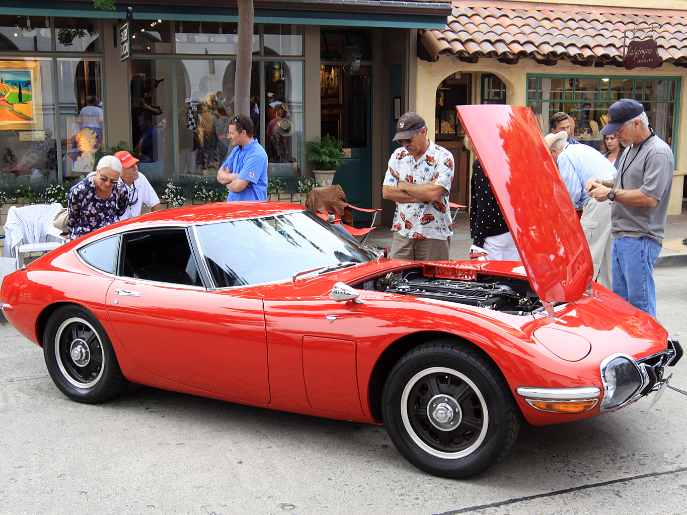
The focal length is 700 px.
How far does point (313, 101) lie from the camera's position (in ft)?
38.0

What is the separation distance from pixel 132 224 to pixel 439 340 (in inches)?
94.9

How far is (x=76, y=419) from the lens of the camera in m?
4.50

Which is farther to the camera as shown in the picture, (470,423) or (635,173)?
(635,173)

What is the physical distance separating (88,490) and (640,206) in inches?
168

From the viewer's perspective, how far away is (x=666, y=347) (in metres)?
3.70

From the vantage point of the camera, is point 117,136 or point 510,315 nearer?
point 510,315

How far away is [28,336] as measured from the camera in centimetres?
500

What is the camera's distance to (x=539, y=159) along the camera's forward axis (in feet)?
13.6

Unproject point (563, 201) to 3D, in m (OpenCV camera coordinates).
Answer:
(1.34, -0.34, 4.24)

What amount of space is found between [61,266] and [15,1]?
5.80 meters

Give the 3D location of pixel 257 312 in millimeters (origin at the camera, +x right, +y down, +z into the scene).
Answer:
(-481, 307, 3937)

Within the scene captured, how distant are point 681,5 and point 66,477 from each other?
1460 centimetres

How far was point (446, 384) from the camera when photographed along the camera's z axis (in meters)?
3.48

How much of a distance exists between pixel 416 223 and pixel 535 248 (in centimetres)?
220

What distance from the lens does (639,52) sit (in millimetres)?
11836

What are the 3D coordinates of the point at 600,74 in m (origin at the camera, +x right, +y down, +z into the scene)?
(4.78, -3.40, 12.95)

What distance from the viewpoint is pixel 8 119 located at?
10.4m

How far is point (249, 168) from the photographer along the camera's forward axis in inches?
267

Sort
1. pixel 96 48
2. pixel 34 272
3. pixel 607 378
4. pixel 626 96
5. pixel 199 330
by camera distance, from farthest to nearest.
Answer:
pixel 626 96 > pixel 96 48 > pixel 34 272 > pixel 199 330 > pixel 607 378

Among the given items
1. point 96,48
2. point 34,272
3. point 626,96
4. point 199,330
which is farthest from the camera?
point 626,96

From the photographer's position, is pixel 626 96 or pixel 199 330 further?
pixel 626 96

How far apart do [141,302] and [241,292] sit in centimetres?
70
